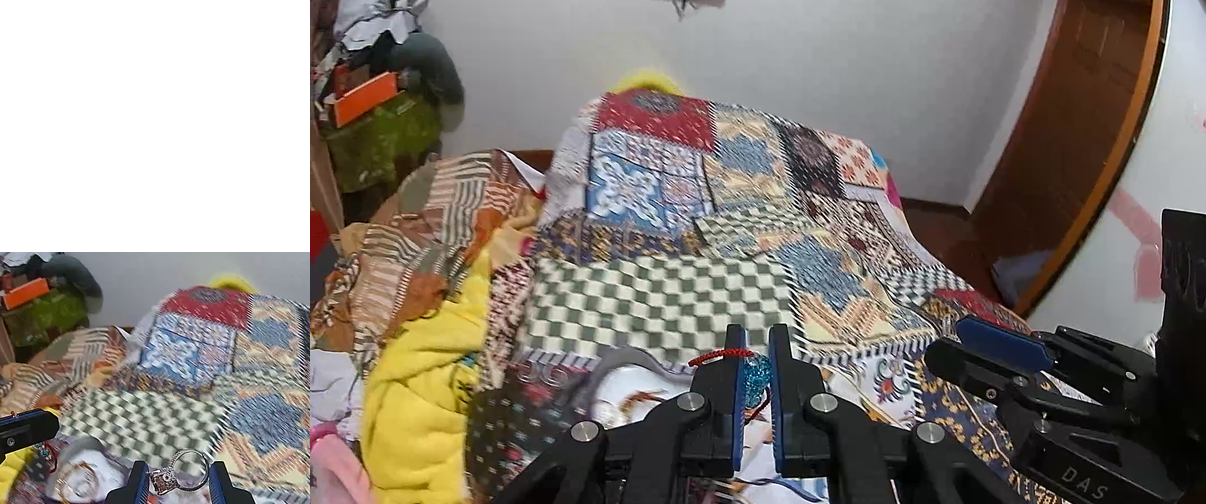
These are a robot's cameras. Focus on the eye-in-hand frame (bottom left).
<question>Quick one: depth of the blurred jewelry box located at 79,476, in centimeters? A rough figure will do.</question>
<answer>28</answer>
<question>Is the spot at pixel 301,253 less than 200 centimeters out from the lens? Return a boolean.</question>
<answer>true</answer>
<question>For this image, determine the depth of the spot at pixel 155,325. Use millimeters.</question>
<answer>635</answer>
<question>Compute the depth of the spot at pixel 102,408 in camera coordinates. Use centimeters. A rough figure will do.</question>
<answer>38</answer>
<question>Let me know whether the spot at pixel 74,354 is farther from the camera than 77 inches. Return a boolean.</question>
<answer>false</answer>
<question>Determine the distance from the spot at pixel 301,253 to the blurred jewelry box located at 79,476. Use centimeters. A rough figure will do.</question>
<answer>138</answer>
